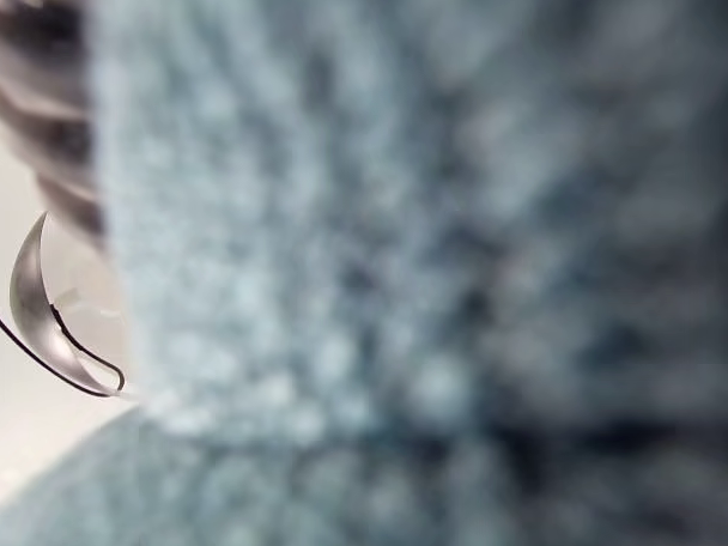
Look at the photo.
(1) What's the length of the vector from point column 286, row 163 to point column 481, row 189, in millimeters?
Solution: about 38 mm
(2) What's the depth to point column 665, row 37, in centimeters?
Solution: about 4.9 cm
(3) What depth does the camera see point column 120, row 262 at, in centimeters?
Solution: about 7.0 cm
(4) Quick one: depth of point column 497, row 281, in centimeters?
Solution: about 6.5 cm
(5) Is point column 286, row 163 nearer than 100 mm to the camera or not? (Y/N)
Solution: Y
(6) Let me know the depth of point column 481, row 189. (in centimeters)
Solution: about 6.2 cm
